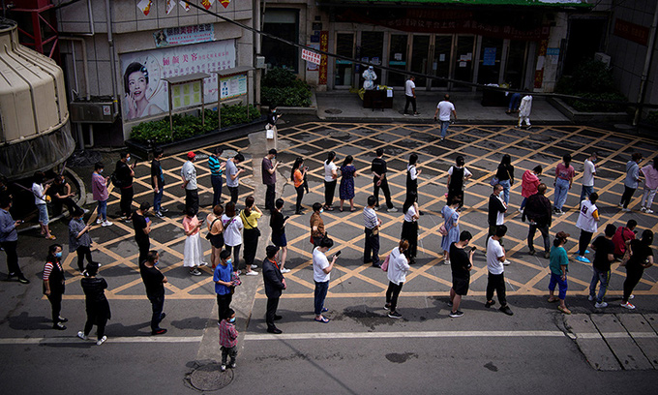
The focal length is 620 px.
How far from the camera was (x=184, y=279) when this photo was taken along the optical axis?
40.4ft

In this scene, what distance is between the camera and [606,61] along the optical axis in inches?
989

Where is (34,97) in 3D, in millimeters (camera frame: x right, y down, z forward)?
(-6650, -2260, 14039)

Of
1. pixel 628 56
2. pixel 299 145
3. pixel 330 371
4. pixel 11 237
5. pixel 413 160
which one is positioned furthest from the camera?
pixel 628 56

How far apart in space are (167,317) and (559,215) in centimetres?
998

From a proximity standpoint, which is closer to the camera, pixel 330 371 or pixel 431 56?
pixel 330 371

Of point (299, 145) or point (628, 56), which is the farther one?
point (628, 56)

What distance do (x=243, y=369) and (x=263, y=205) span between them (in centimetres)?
682

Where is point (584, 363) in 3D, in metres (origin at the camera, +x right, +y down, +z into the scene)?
(4.16, 2.70, 10.11)

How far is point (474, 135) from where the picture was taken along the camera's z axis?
21969mm

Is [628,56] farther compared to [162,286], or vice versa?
[628,56]

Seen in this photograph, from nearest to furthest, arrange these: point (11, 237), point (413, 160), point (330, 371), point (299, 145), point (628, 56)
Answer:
point (330, 371) < point (11, 237) < point (413, 160) < point (299, 145) < point (628, 56)

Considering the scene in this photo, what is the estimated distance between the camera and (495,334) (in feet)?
35.1

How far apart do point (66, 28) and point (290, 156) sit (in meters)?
7.29

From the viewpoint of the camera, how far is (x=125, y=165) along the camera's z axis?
14.2 m

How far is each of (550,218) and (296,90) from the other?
13.1 metres

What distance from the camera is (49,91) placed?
48.3ft

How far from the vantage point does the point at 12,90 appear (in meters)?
13.4

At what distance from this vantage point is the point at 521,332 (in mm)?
10789

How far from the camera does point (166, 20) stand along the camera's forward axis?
18781 millimetres

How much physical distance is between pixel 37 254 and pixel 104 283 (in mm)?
4170

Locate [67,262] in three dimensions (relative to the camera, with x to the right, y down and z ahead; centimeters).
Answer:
(-540, 135, 1284)

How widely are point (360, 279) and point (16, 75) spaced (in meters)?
8.83
